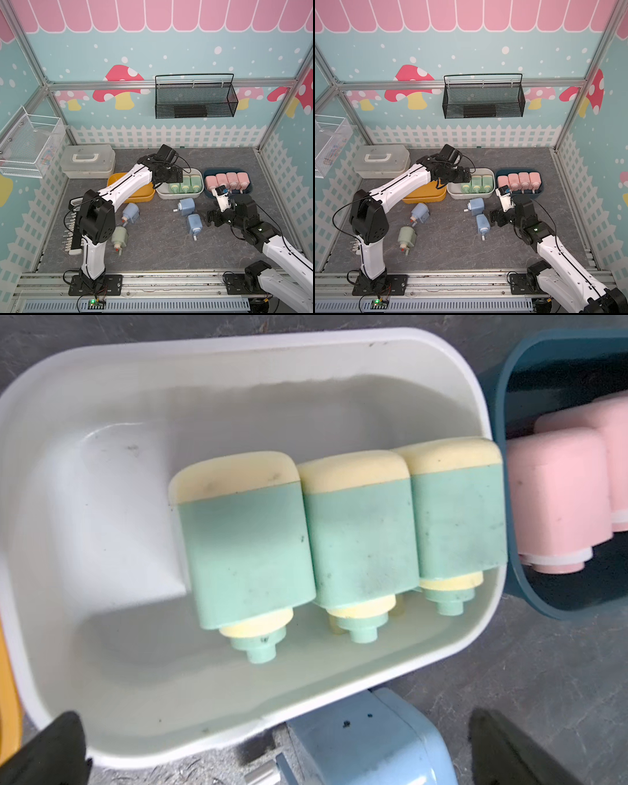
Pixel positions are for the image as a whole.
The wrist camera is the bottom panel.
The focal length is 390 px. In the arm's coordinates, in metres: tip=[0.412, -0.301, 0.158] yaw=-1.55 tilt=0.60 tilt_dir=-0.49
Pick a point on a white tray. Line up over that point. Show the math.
White tray: at (74, 432)
Going straight down, the gripper lands at: (195, 620)
Gap right in the picture ≈ -0.065 m
Gap up in the picture ≈ 0.096 m
Picture right, in the arm's axes = (cos(yaw), sin(yaw)) = (cos(-1.55), sin(-1.55)) = (0.021, -1.000)
Picture up, in the arm's axes = (-sin(yaw), cos(yaw)) = (1.000, 0.021)
Move = gap right × picture right + gap up × picture up = -0.065 × (0.021, -1.000) + 0.096 × (1.000, 0.021) = (0.095, 0.067) m
Goal = tip + move = (0.412, -0.301) + (0.095, 0.067) = (0.507, -0.234) m
Distance to move = √(0.095² + 0.067²) = 0.116 m
Lined up before the move (within 0.02 m)? 0.116 ≥ 0.02, so no
